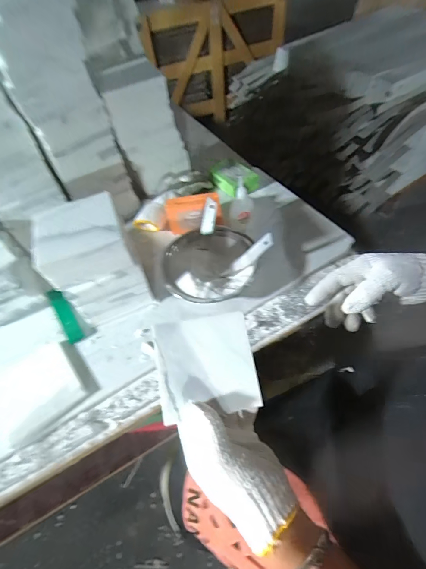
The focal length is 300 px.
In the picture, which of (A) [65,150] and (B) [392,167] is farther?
(B) [392,167]

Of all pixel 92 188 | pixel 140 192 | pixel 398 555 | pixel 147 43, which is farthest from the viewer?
pixel 147 43

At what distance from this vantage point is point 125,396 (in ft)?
1.295

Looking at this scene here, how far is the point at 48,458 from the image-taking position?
1.192 feet

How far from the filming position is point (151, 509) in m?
0.952

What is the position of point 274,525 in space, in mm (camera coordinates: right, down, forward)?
(52, 202, 252)

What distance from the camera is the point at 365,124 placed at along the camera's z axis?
1342 millimetres

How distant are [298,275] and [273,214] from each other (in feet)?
0.456

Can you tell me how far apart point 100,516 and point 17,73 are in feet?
3.753

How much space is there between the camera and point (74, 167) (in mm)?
454

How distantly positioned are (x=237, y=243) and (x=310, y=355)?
91.0 cm

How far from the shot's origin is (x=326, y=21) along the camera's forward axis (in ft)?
4.812

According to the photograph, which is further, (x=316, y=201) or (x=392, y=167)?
(x=316, y=201)

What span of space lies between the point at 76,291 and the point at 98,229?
0.280 feet

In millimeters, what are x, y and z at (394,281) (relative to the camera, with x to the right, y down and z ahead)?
(209, -3, 346)

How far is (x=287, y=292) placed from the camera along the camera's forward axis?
1.527 ft

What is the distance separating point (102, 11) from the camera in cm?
53.7

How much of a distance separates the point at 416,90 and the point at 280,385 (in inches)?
51.95

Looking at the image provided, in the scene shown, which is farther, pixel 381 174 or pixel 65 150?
pixel 381 174

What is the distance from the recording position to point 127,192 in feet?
1.782

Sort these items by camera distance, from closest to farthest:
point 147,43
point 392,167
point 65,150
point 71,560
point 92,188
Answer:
point 65,150, point 92,188, point 71,560, point 392,167, point 147,43

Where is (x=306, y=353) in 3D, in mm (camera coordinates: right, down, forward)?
(385, 286, 1241)

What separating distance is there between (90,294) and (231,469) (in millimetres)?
262
